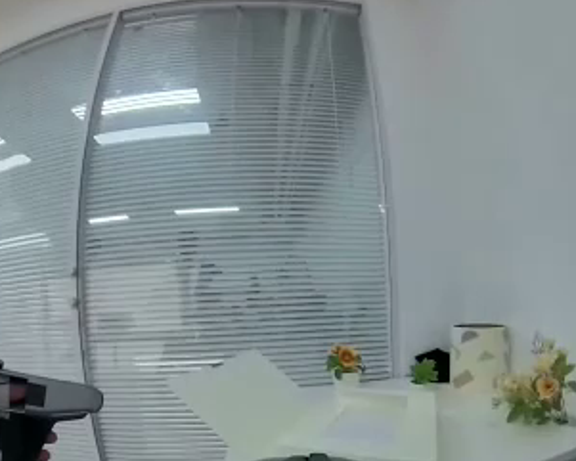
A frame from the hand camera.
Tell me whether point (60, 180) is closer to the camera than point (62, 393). No.
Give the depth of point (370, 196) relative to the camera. 41.0 inches.
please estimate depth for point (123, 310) 34.2 inches.
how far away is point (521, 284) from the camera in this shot 26.1 inches.
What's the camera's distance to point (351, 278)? 37.8 inches.
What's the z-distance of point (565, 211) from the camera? 21.2 inches.
